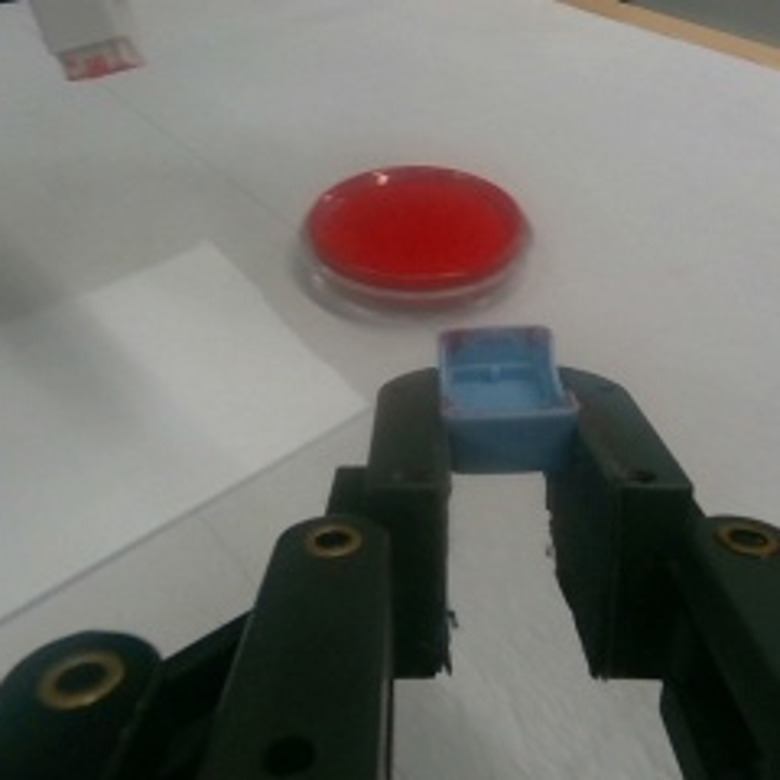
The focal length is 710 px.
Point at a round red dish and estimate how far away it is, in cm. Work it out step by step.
Position in the image: (417, 229)
Opposite edges: (307, 229), (524, 229)
Apparent span = 524 − 307 = 217 px
Real span ≈ 7.4 cm
Depth = focal length × real span ÷ apparent span = 710 × 7.4 ÷ 217 = 24.2 cm
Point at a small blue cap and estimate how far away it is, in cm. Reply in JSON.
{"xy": [495, 391], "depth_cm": 9.4}
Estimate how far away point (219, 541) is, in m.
0.169
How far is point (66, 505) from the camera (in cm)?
17.6
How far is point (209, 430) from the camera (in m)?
0.195
